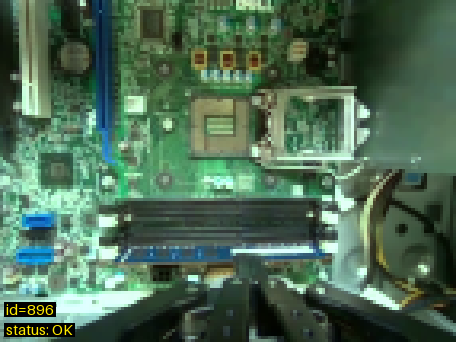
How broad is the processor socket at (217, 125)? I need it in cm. 4 cm
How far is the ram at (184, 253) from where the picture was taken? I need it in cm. 18 cm
